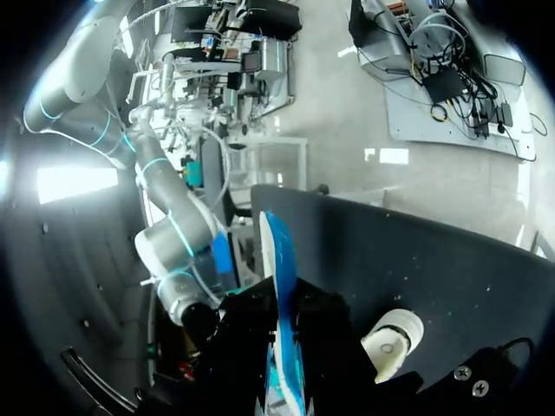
Along the camera's viewing axis, the surface at (193, 85) is 8.6 feet out.
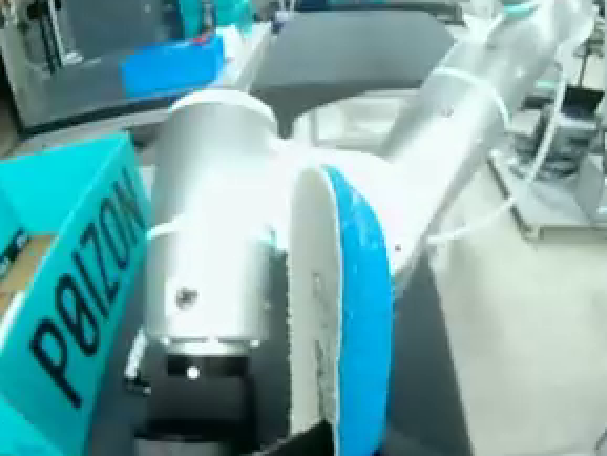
Along the camera's viewing axis, the teal shoebox @ (22, 309) is 1.1 feet out.
